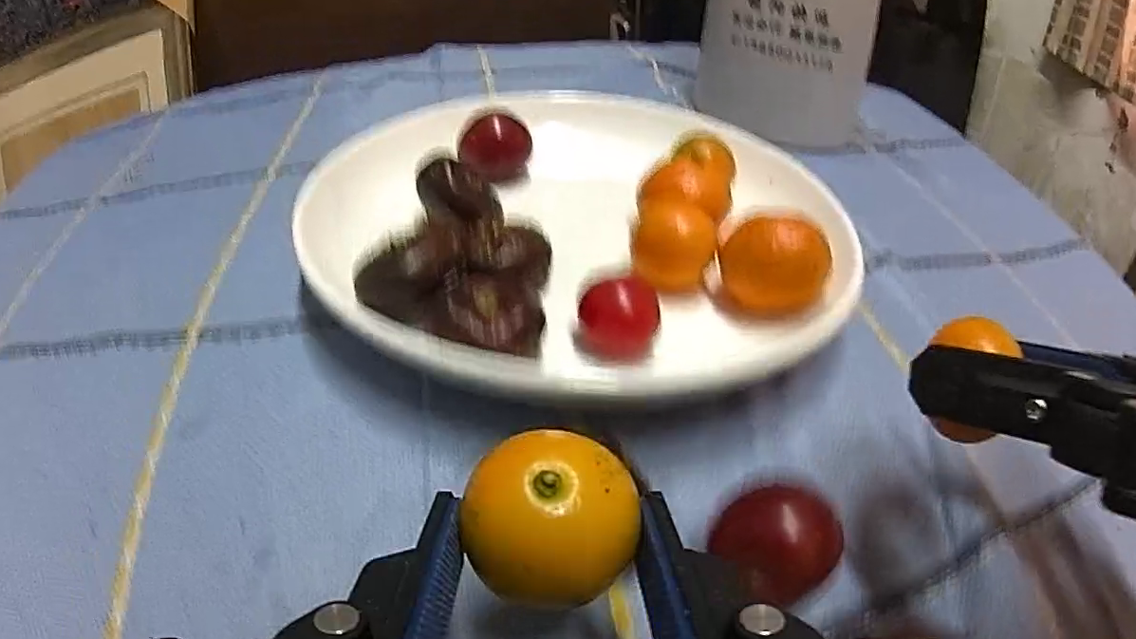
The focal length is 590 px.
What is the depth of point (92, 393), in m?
0.199
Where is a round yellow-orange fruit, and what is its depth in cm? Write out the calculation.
Position in the image: (550, 515)
Edges: (459, 512), (640, 524)
Apparent size = √((640 − 459)² + (524 − 512)²) = 181 px
True size ≈ 3.3 cm
Depth = focal length × true size ÷ apparent size = 590 × 3.3 ÷ 181 = 10.8 cm
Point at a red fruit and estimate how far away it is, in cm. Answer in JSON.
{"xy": [778, 543], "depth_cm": 13.3}
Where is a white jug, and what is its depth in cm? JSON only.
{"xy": [788, 16], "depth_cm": 33.2}
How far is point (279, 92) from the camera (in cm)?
46.0
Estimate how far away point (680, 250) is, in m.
0.221
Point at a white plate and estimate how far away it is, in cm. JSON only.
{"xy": [356, 310], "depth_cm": 18.2}
